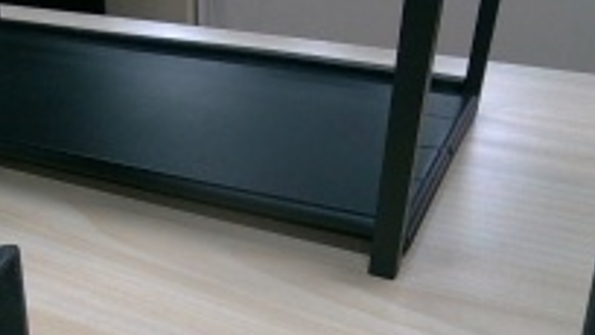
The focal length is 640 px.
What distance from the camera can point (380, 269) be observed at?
0.910 ft

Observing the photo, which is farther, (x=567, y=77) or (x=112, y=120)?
(x=567, y=77)

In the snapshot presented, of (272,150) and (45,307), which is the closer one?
(45,307)

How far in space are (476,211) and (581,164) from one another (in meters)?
0.109

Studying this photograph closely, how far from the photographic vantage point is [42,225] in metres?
0.300

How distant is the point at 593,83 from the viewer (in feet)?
1.935

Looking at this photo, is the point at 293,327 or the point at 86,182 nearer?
the point at 293,327

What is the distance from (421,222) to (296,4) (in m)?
1.242

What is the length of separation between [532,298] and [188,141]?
0.211 m

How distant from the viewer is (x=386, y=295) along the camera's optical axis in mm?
265

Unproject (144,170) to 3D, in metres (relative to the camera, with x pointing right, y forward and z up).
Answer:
(-0.080, 0.326, -0.002)

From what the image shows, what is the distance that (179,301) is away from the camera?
250mm

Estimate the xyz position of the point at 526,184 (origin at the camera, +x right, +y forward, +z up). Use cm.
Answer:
(13.1, 38.0, -1.1)

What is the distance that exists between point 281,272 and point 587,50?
1.274 metres

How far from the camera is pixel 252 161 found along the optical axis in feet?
1.180

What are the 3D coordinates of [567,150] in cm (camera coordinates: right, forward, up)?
(17.6, 43.6, 1.0)

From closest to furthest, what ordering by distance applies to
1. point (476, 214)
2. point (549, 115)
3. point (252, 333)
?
point (252, 333), point (476, 214), point (549, 115)

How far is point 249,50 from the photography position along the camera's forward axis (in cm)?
54.7

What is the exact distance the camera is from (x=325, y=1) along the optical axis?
1.477 metres

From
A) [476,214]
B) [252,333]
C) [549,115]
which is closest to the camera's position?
[252,333]

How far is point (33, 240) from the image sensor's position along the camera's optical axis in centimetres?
28.6

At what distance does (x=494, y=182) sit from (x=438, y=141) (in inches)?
1.63
